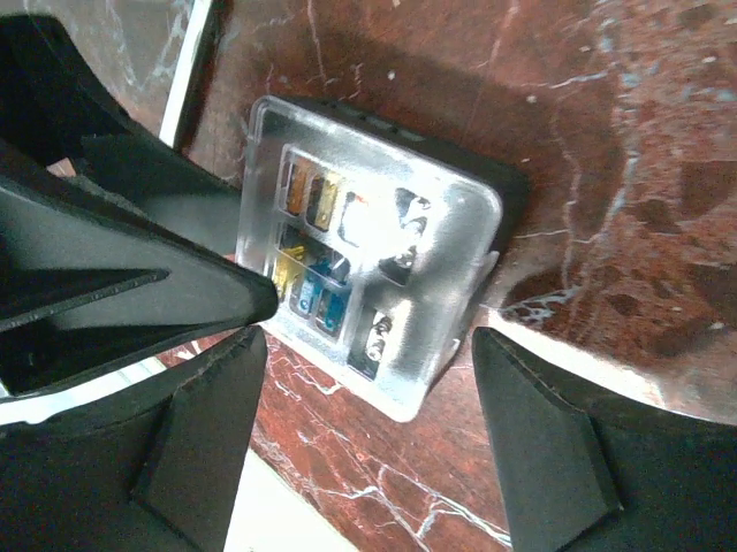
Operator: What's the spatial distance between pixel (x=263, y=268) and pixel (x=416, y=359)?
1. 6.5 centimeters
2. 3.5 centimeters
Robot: 1.
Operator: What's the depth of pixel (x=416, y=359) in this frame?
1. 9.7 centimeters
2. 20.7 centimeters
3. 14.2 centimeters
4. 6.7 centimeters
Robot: 3.
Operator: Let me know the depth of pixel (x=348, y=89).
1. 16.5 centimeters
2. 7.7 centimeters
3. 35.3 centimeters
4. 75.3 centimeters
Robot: 1.
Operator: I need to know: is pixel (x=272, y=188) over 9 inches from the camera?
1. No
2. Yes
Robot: 1.
